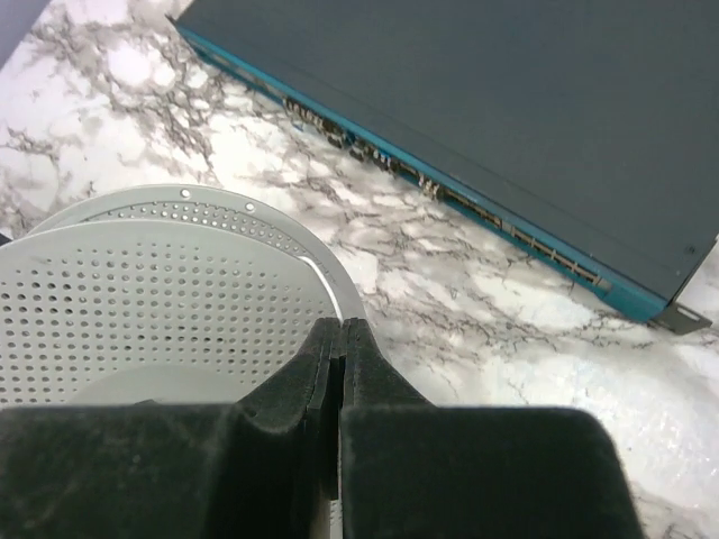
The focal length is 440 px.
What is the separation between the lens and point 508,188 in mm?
265

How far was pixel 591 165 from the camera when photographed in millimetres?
255

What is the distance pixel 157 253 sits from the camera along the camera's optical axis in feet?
0.490

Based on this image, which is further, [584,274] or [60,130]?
[60,130]

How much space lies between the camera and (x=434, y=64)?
305mm

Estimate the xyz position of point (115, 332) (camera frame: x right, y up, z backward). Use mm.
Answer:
(-87, -22, -154)

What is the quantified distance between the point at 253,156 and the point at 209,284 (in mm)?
253

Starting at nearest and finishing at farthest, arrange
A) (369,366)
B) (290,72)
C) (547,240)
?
(369,366) → (547,240) → (290,72)

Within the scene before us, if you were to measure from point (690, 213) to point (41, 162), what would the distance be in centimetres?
56.8

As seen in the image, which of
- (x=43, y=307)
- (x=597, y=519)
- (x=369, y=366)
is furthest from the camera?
(x=43, y=307)

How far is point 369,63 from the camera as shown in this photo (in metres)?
0.322

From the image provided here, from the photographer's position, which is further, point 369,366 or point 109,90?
point 109,90

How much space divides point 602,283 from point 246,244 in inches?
8.22

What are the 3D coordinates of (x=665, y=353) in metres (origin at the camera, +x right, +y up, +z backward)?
(0.177, -0.047, -0.254)

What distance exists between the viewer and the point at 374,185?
13.38 inches

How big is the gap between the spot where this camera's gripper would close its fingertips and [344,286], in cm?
1.8

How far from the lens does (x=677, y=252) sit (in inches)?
9.00

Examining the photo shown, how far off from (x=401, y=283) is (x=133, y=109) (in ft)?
1.111

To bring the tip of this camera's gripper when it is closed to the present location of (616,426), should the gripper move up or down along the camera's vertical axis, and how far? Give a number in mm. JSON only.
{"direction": "down", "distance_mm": 69}

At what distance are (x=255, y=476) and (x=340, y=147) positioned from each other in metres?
0.323

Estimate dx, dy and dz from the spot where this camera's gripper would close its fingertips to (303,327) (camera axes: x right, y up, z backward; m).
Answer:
(-0.015, -0.001, -0.013)

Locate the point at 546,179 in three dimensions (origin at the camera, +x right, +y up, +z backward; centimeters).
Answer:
(10.9, 5.5, -26.0)

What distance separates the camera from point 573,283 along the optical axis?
0.280 meters

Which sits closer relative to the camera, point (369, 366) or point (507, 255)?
point (369, 366)

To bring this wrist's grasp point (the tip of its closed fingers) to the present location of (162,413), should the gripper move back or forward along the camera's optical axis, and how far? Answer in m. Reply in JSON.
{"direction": "back", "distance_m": 0.115}

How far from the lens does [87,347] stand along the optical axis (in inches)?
6.16

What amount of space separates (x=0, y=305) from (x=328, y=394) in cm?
13.0
